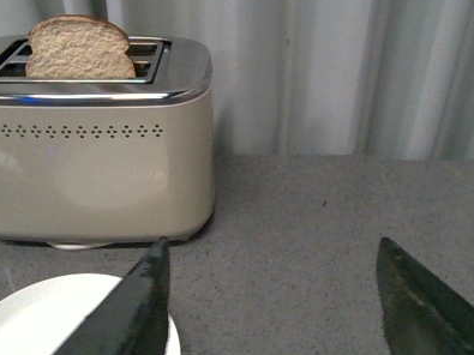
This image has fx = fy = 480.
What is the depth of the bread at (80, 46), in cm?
45.5
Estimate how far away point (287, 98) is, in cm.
68.5
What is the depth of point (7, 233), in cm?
48.9
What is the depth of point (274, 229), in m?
0.531
